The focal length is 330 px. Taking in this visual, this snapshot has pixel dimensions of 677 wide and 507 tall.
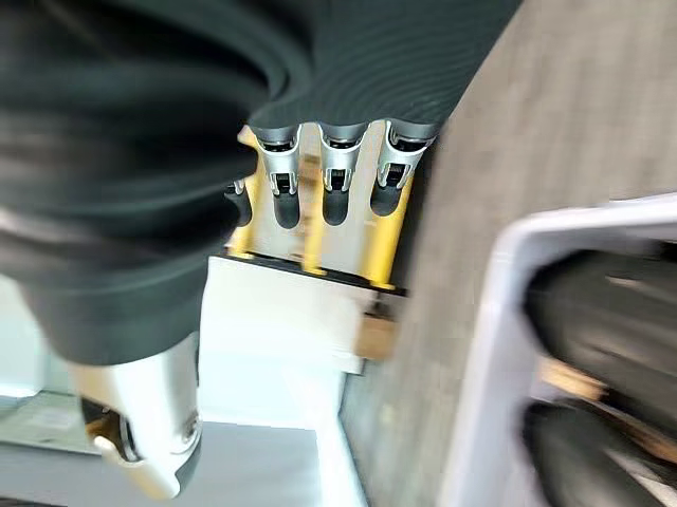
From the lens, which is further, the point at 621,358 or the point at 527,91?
the point at 527,91

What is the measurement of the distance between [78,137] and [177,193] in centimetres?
1.4

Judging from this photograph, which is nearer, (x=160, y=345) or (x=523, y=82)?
(x=160, y=345)

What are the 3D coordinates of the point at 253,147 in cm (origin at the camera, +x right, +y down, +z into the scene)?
(-1.3, -2.4, 6.5)

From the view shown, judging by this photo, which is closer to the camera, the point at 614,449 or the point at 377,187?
the point at 377,187

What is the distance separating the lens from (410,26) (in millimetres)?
61

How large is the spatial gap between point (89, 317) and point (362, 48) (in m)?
0.071

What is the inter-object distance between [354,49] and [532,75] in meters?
1.226

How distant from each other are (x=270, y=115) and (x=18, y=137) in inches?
1.96

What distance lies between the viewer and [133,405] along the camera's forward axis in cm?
7.7

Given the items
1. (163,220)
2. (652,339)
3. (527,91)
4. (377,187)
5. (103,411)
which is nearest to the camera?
(163,220)

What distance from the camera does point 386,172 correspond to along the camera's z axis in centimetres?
14.7

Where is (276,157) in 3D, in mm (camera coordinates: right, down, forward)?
(-19, -45, 136)

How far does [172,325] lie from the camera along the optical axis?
0.070 metres

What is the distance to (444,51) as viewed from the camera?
0.224 feet

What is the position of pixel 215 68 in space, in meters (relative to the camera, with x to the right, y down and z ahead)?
(-0.016, -0.030, 0.049)

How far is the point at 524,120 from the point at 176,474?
121.0 centimetres

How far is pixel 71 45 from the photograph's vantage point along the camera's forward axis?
0.040m

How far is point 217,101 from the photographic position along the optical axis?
0.175ft

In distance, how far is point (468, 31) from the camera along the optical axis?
6.5cm

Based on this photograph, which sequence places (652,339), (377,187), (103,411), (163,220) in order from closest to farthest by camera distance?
1. (163,220)
2. (103,411)
3. (377,187)
4. (652,339)

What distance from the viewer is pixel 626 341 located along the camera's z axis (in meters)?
0.266

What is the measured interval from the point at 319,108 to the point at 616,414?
37.7cm
